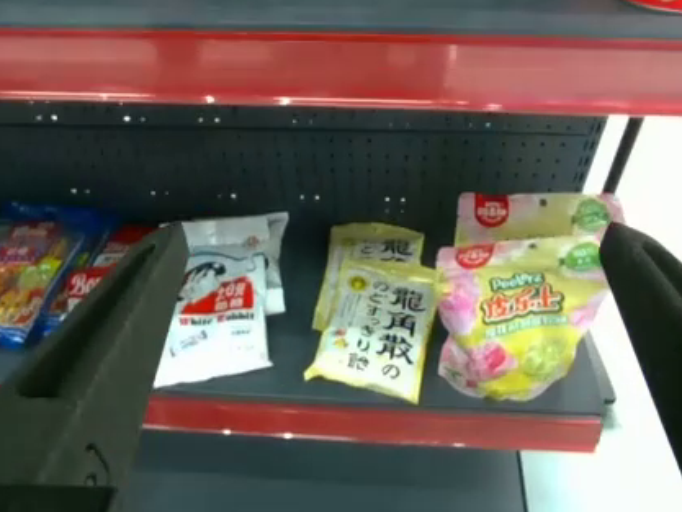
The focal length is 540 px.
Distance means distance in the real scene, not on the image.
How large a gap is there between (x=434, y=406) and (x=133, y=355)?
20.94 inches

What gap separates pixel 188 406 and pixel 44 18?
433 mm

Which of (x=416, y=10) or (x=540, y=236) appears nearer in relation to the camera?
(x=416, y=10)

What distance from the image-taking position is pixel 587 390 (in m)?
0.607

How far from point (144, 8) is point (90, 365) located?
285mm

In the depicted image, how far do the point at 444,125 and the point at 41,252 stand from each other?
1.847ft

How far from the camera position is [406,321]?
2.100 ft

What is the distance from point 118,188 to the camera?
788 mm

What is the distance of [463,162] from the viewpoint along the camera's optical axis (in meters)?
0.719

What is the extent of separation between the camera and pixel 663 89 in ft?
0.949

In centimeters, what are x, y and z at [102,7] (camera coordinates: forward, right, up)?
(31.5, -13.8, 14.5)

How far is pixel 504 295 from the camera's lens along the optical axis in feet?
1.676

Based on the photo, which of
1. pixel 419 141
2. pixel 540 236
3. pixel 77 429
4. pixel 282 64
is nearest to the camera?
pixel 77 429

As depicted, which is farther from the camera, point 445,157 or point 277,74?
point 445,157

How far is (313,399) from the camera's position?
0.598 metres

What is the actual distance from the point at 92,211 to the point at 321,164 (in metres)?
0.348

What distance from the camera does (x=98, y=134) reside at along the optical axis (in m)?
0.726

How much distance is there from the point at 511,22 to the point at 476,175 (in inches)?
17.98

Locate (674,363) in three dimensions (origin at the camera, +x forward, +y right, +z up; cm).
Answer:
(9.5, 6.0, -2.0)

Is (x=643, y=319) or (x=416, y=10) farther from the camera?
(x=416, y=10)

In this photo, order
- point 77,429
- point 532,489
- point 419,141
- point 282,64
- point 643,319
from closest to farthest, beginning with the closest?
point 77,429, point 643,319, point 282,64, point 419,141, point 532,489

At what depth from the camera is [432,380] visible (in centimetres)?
60.7

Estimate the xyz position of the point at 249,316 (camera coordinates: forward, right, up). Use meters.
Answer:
(0.642, -0.108, -0.072)
